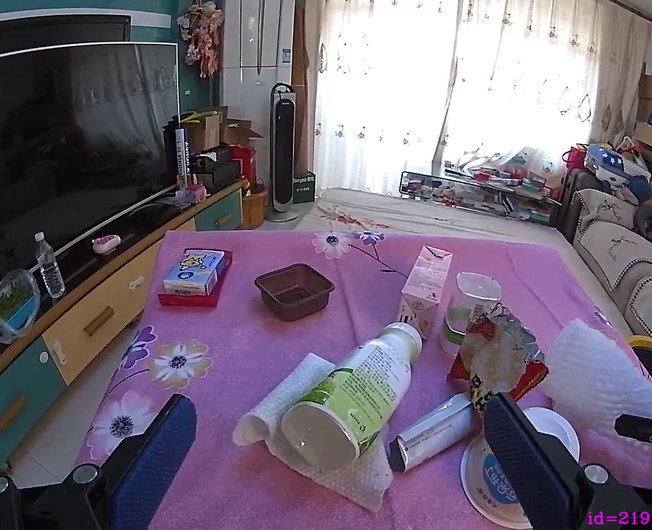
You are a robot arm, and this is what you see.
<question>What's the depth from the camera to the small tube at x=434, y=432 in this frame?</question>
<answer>22.4 centimetres</answer>
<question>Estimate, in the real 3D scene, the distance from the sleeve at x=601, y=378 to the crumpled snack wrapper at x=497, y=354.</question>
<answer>9.5 centimetres</answer>
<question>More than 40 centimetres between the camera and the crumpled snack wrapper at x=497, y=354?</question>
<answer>nope</answer>
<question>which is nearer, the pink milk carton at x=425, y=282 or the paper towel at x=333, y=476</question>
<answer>the paper towel</answer>
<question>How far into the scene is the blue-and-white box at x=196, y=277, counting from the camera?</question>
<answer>38.1 centimetres</answer>
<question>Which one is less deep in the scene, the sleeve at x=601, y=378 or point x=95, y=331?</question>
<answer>the sleeve at x=601, y=378</answer>
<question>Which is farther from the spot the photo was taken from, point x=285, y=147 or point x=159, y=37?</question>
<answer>point x=285, y=147</answer>
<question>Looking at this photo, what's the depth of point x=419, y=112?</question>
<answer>261.3 centimetres</answer>
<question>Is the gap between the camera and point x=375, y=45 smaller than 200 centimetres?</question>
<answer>nope</answer>
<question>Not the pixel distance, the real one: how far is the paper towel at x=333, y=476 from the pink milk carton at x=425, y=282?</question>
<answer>21.4 centimetres</answer>
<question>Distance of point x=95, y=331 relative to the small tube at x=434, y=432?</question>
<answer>129.0 centimetres</answer>
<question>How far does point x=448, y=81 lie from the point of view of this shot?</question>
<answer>244.0 centimetres</answer>
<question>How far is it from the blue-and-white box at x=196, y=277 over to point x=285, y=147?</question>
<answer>217.5 centimetres</answer>
